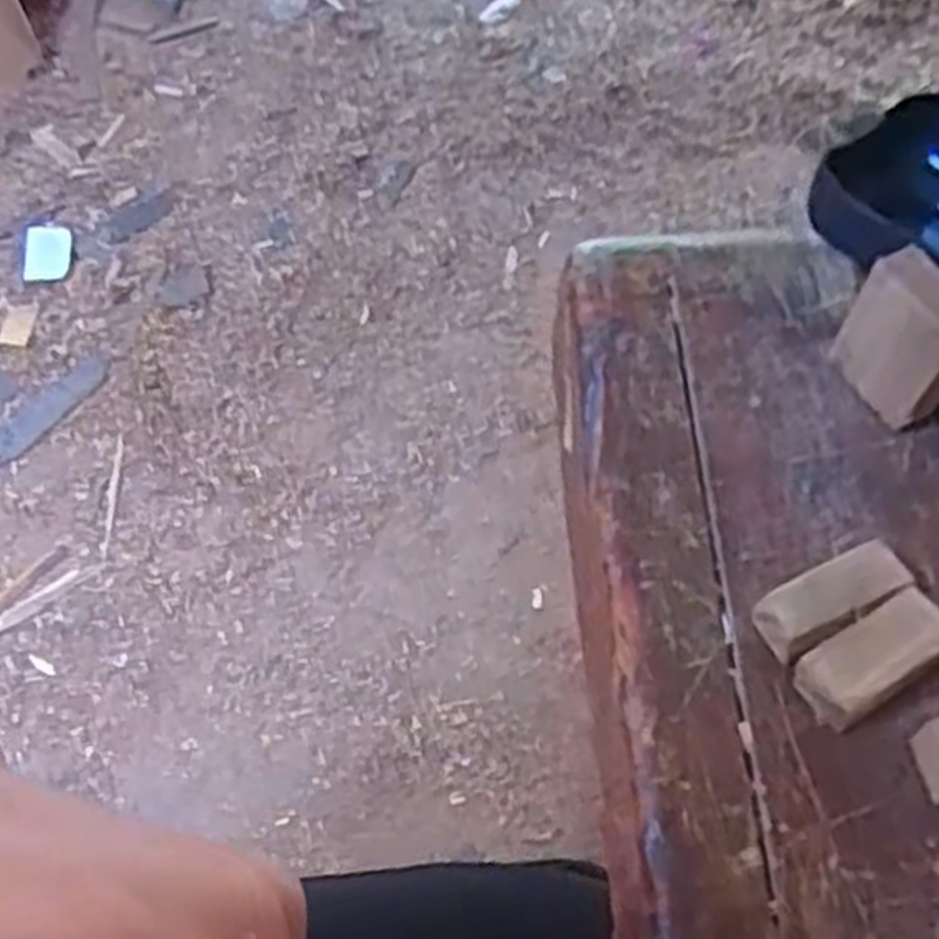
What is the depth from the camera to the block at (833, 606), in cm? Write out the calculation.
Opposite edges: (763, 640), (896, 555)
Physical span across the view ≈ 3.5 cm
Apparent span = √((896 − 763)² + (640 − 555)²) = 158 px
Focal length ≈ 1110 px
Distance from the camera = focal length × physical span ÷ apparent span = 1110 × 3.5 ÷ 158 = 24.6 cm
